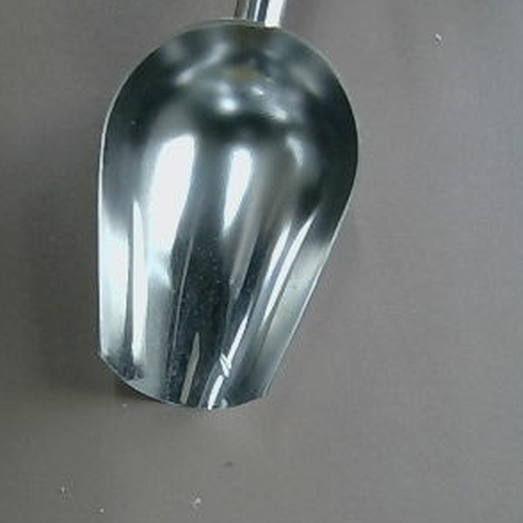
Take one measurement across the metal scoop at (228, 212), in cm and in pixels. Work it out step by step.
Physical size ~ 14.7 cm
Endpoints: (228, 20), (228, 406)
Size in pixels = 406 - 20 = 386 px
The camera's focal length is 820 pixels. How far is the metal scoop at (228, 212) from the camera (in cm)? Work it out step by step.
Distance = focal length * physical size / size in pixels = 820 * 14.7 / 386 = 31.2 cm
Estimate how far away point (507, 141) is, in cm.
34.5
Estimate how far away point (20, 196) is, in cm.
35.2
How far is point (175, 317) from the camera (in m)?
0.33
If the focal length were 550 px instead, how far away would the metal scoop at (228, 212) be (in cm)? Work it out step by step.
Distance = focal length * physical size / size in pixels = 550 * 14.7 / 386 = 20.9 cm
